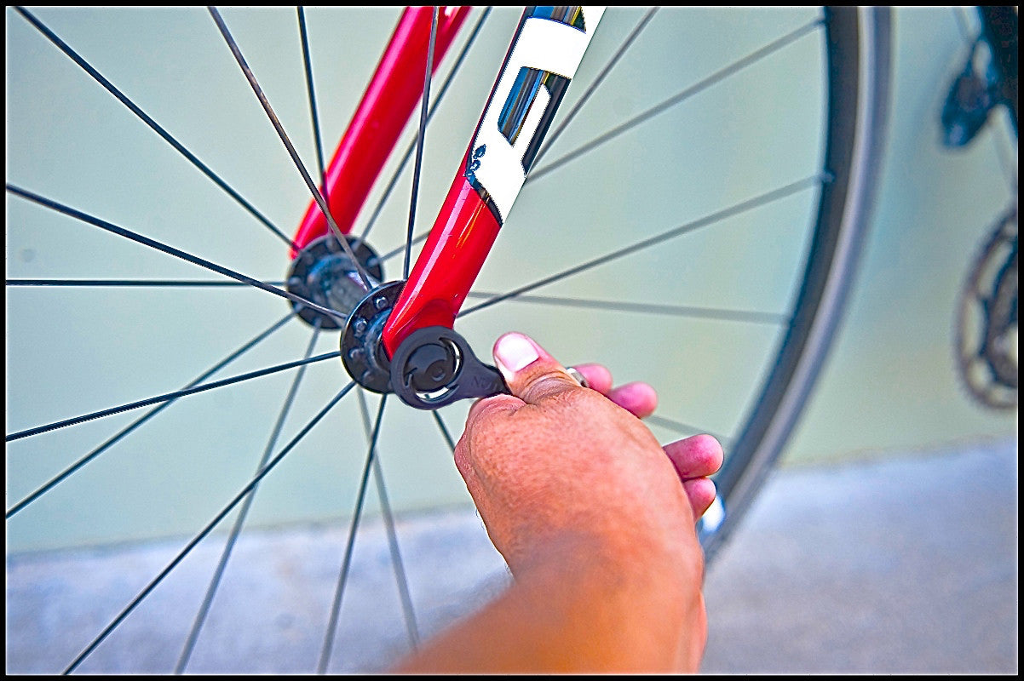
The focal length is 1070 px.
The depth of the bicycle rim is 61 cm.
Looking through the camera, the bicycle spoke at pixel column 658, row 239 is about 58 cm away.
